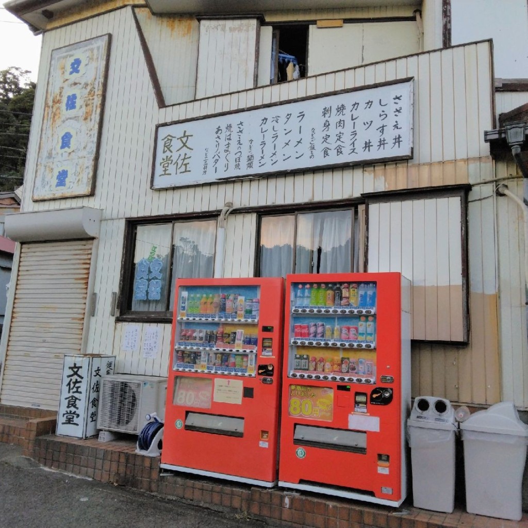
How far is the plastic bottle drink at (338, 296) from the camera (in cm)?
516.8
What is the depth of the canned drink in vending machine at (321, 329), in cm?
522.3
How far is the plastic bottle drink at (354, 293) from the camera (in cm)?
507.8
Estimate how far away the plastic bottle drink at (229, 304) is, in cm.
576.2
